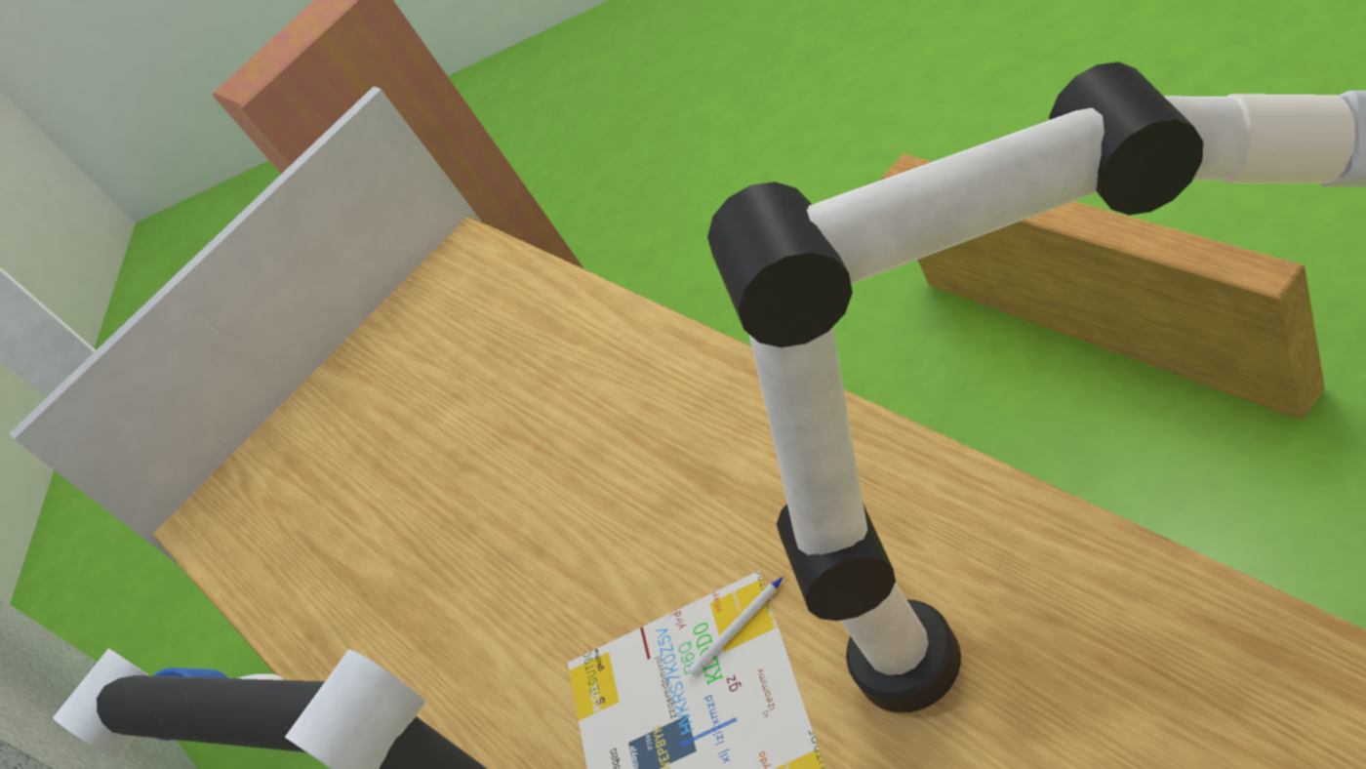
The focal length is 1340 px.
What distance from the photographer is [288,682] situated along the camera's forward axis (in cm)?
85.6

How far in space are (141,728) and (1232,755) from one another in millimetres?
799

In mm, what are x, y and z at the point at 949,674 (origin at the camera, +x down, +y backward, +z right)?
(243, -1123, 224)

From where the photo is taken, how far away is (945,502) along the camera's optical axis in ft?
4.12

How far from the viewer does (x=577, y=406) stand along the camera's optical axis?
5.133ft

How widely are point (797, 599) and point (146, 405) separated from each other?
3.042 ft

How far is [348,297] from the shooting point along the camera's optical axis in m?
1.84

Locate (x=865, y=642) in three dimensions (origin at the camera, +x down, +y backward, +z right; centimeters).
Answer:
(21.0, -109.0, 14.9)

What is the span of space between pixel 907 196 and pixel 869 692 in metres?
0.48

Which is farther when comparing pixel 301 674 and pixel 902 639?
pixel 301 674

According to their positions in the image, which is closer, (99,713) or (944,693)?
(99,713)

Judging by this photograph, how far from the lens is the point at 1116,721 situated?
105.5cm

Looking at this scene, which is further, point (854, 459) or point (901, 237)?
point (854, 459)

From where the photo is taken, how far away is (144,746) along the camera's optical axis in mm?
2650

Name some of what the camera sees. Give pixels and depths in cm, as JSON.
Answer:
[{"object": "pen", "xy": [735, 627], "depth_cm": 125.9}]

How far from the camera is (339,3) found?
1982 mm

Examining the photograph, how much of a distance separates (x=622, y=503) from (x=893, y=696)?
421mm

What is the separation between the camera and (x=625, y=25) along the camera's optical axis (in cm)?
399.6
